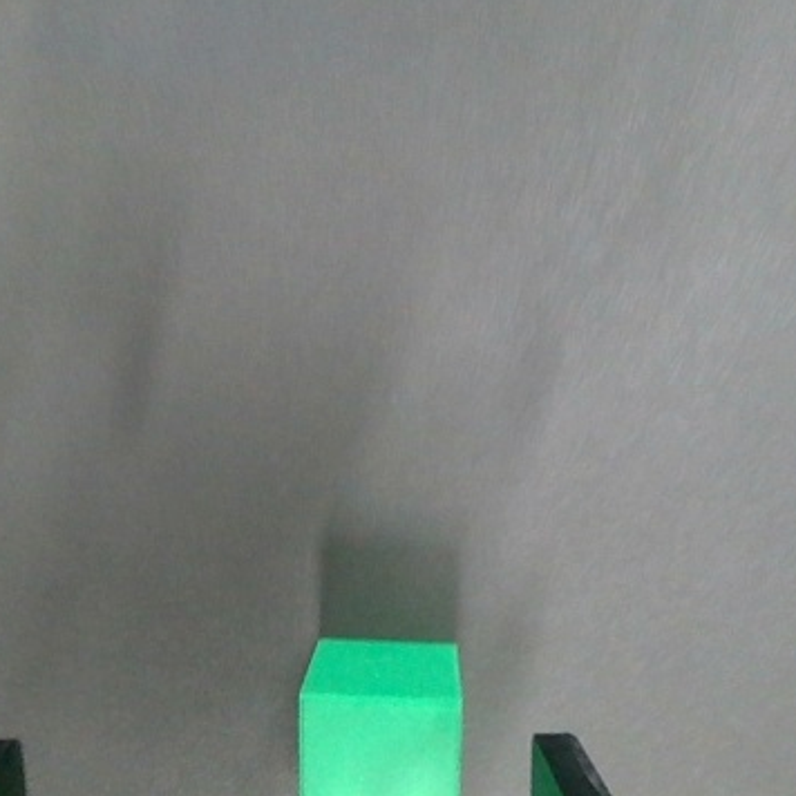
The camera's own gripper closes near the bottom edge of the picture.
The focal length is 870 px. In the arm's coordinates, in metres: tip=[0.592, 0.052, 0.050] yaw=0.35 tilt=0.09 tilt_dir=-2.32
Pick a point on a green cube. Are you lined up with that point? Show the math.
Green cube: pixel (383, 741)
Where the gripper would land: (295, 745)
Gap right in the image: about 0.019 m
Gap up in the image: about 0.002 m
Image right, in the arm's axes = (cos(yaw), sin(yaw)) = (cos(0.35), sin(0.35)) = (0.939, 0.343)
Image up, in the arm's axes = (-sin(yaw), cos(yaw)) = (-0.343, 0.939)
Move = gap right * image right + gap up * image up = 0.019 * (0.939, 0.343) + 0.002 * (-0.343, 0.939) = (0.017, 0.008) m
Target = tip + move = (0.592, 0.052) + (0.017, 0.008) = (0.609, 0.060) m
Distance to move = sqrt(0.017^2 + 0.008^2) = 0.019 m
Lined up (within 0.02 m)? 0.019 < 0.02, so yes
